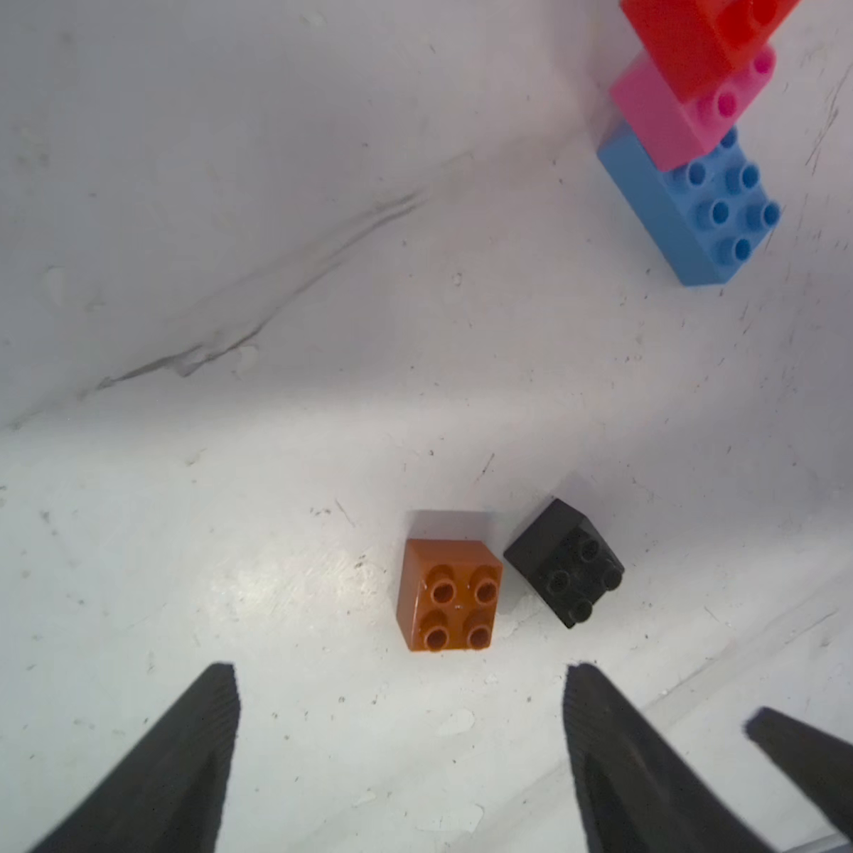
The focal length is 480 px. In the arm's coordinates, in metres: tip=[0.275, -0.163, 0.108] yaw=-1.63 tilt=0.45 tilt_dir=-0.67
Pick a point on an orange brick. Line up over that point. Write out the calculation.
Orange brick: pixel (448, 593)
Going straight down, the gripper lands at: (346, 544)
Gap right in the image ~ 0.032 m
Gap up in the image ~ -0.013 m
Image right, in the arm's axes = (cos(yaw), sin(yaw)) = (cos(-1.63), sin(-1.63)) = (-0.059, -0.998)
Image up, in the arm's axes = (-sin(yaw), cos(yaw)) = (0.998, -0.059)
Move = gap right * image right + gap up * image up = 0.032 * (-0.059, -0.998) + (-0.013) * (0.998, -0.059) = (-0.015, -0.031) m
Goal = tip + move = (0.275, -0.163) + (-0.015, -0.031) = (0.260, -0.194) m
Length of the move = sqrt((-0.015)**2 + (-0.031)**2) = 0.034 m
Lined up already (within 0.02 m)? 0.034 >= 0.02, so no
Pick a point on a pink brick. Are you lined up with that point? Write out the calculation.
Pink brick: pixel (674, 111)
Going straight down, the gripper lands at: (346, 544)
Gap right in the image ~ 0.090 m
Gap up in the image ~ 0.130 m
Image right, in the arm's axes = (cos(yaw), sin(yaw)) = (cos(-1.63), sin(-1.63)) = (-0.059, -0.998)
Image up, in the arm's axes = (-sin(yaw), cos(yaw)) = (0.998, -0.059)
Move = gap right * image right + gap up * image up = 0.090 * (-0.059, -0.998) + 0.130 * (0.998, -0.059) = (0.124, -0.097) m
Goal = tip + move = (0.275, -0.163) + (0.124, -0.097) = (0.399, -0.260) m
Length of the move = sqrt(0.124**2 + (-0.097)**2) = 0.157 m
Lined up (within 0.02 m)? 0.157 >= 0.02, so no
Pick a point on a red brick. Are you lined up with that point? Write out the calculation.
Red brick: pixel (696, 35)
Going straight down, the gripper lands at: (346, 544)
Gap right in the image ~ 0.081 m
Gap up in the image ~ 0.138 m
Image right, in the arm's axes = (cos(yaw), sin(yaw)) = (cos(-1.63), sin(-1.63)) = (-0.059, -0.998)
Image up, in the arm's axes = (-sin(yaw), cos(yaw)) = (0.998, -0.059)
Move = gap right * image right + gap up * image up = 0.081 * (-0.059, -0.998) + 0.138 * (0.998, -0.059) = (0.133, -0.089) m
Goal = tip + move = (0.275, -0.163) + (0.133, -0.089) = (0.408, -0.252) m
Length of the move = sqrt(0.133**2 + (-0.089)**2) = 0.160 m
Lined up (within 0.02 m)? 0.160 >= 0.02, so no
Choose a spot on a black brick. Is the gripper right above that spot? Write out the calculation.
Black brick: pixel (566, 565)
Going straight down, the gripper lands at: (346, 544)
Gap right in the image ~ 0.080 m
Gap up in the image ~ -0.008 m
Image right, in the arm's axes = (cos(yaw), sin(yaw)) = (cos(-1.63), sin(-1.63)) = (-0.059, -0.998)
Image up, in the arm's axes = (-sin(yaw), cos(yaw)) = (0.998, -0.059)
Move = gap right * image right + gap up * image up = 0.080 * (-0.059, -0.998) + (-0.008) * (0.998, -0.059) = (-0.013, -0.079) m
Goal = tip + move = (0.275, -0.163) + (-0.013, -0.079) = (0.262, -0.242) m
Length of the move = sqrt((-0.013)**2 + (-0.079)**2) = 0.080 m
Lined up (within 0.02 m)? 0.080 >= 0.02, so no
